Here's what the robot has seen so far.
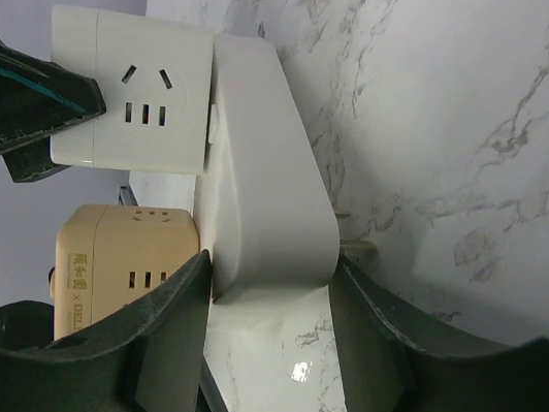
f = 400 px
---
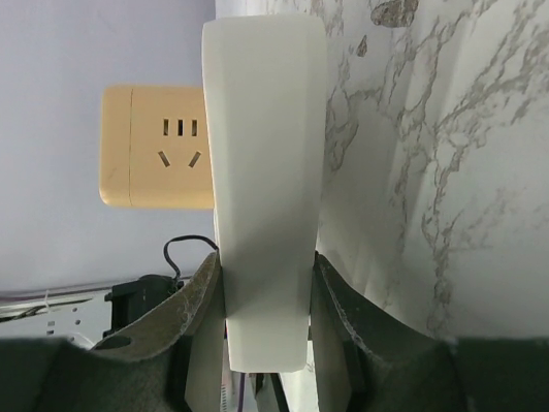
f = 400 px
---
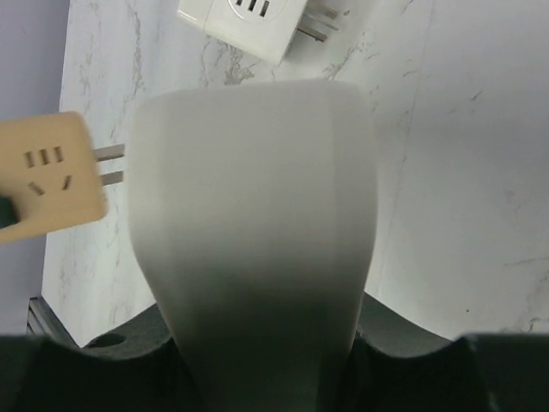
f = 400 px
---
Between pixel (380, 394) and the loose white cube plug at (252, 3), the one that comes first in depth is pixel (380, 394).
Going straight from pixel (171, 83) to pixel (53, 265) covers 39.9 centimeters.
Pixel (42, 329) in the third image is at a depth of 63.6 centimeters.
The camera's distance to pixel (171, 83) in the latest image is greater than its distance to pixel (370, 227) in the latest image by 30.9 centimeters.
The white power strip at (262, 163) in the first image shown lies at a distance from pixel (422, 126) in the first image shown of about 5.0 centimeters.
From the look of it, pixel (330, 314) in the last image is 6.4 centimeters from the camera.
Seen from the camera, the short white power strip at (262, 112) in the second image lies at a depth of 9.9 centimeters.
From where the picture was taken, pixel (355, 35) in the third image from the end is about 14.9 centimeters away.
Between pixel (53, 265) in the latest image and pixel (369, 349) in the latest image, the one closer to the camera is pixel (369, 349) in the latest image.
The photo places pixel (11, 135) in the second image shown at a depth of 61.5 centimeters.
